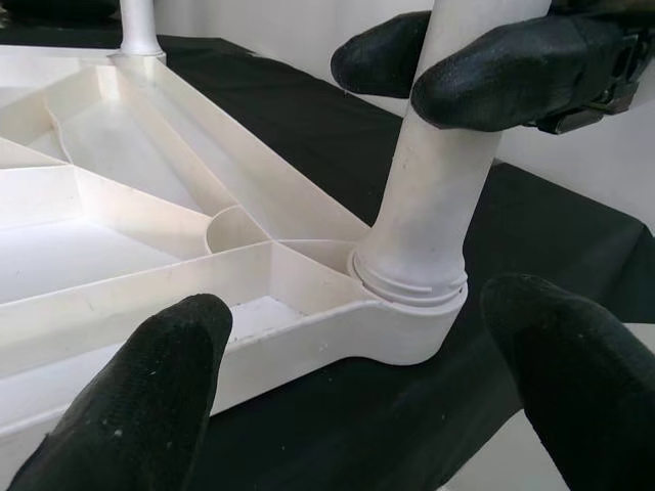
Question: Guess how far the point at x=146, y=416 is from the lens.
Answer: approximately 6.2 cm

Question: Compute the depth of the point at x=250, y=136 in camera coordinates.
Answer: approximately 31.4 cm

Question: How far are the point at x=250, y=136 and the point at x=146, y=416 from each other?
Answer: approximately 27.6 cm

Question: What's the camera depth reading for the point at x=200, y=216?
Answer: approximately 20.6 cm

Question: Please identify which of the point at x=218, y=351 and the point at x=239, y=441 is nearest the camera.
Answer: the point at x=218, y=351

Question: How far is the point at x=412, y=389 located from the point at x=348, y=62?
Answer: approximately 13.6 cm

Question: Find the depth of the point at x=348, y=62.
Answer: approximately 14.8 cm

